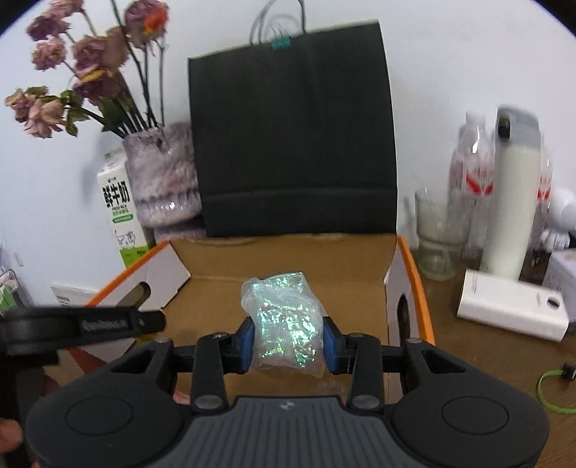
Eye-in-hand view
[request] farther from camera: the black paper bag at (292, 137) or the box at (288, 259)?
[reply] The more distant is the box.
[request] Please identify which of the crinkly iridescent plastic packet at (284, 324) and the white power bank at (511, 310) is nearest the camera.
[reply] Going with the crinkly iridescent plastic packet.
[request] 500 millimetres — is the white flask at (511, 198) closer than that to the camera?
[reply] Yes
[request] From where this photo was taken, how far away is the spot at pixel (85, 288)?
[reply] I'd say 735 millimetres.
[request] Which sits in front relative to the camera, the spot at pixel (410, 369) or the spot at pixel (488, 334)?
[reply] The spot at pixel (410, 369) is the nearer one.
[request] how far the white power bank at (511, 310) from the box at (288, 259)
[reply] Roughly 279 millimetres in a straight line.
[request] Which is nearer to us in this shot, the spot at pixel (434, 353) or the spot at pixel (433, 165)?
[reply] That would be the spot at pixel (434, 353).
